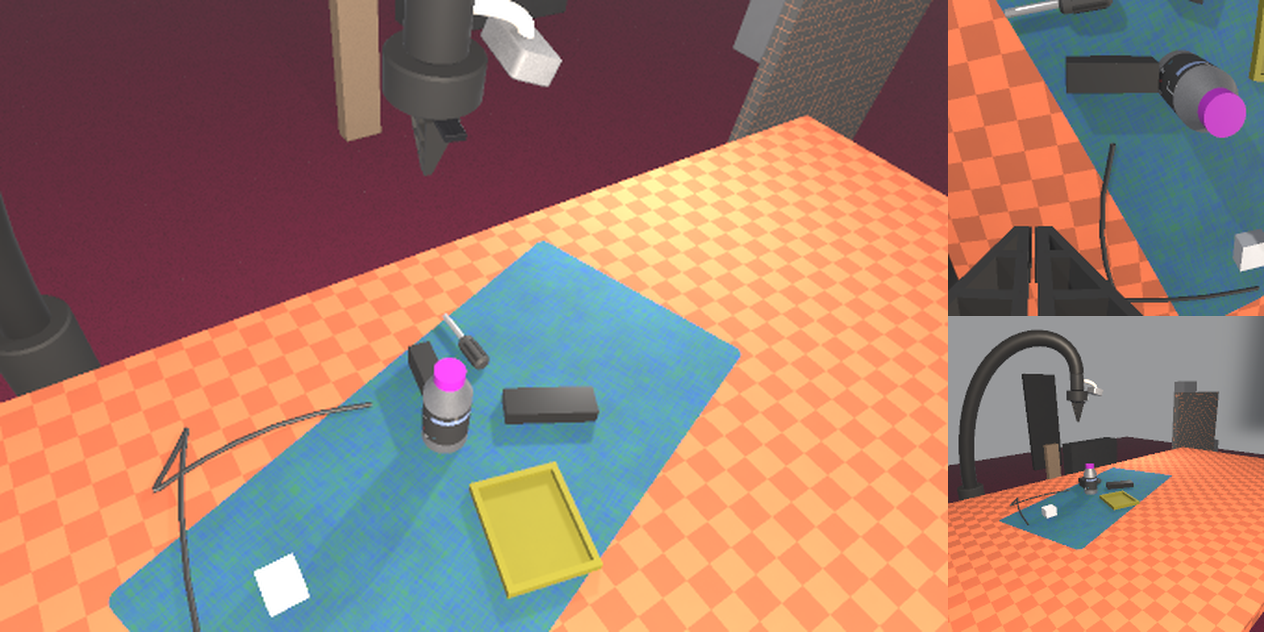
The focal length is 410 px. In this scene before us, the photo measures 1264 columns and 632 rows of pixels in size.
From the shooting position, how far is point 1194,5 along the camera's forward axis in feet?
1.07

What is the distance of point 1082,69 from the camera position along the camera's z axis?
0.31 metres

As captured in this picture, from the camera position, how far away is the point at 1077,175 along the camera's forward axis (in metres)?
0.38

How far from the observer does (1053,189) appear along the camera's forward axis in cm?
38.5

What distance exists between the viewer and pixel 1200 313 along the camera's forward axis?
48.0 centimetres

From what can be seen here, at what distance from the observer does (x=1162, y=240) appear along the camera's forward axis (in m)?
0.42

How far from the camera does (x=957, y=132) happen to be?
1.150ft

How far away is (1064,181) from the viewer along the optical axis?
15.06 inches
